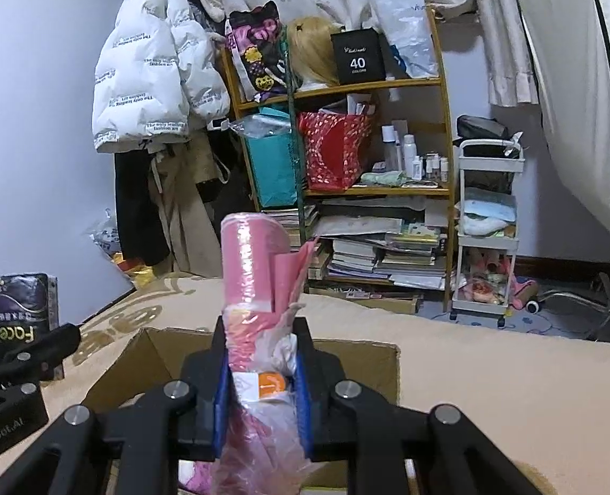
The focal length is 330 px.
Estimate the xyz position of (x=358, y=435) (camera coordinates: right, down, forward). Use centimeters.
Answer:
(1.3, 4.1, 6.3)

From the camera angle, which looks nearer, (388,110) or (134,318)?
(134,318)

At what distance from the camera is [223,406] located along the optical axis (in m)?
0.077

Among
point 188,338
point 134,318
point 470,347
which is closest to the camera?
point 188,338

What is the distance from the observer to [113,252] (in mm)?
1137

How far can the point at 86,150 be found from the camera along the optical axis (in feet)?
3.544

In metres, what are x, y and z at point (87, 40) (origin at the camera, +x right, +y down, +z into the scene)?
(-0.905, -0.906, 0.973)

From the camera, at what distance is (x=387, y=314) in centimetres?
46.8

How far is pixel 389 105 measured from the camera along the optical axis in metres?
1.111

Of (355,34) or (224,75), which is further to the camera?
(224,75)

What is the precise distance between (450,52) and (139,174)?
1192 millimetres

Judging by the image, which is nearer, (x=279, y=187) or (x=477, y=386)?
(x=477, y=386)

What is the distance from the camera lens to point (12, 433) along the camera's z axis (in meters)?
0.070

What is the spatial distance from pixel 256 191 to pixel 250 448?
1.077 metres

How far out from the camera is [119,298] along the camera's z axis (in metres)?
1.287

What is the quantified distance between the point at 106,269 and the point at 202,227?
49.1 centimetres

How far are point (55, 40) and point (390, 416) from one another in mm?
1564

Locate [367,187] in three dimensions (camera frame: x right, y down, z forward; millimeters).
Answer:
(199, -189, 1015)

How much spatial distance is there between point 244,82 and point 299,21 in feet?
0.935

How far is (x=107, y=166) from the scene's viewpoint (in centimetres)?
116.7

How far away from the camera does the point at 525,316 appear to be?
92.5 centimetres

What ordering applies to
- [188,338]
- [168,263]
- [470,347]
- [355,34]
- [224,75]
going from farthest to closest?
[168,263], [224,75], [355,34], [470,347], [188,338]

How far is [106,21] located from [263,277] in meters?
1.638
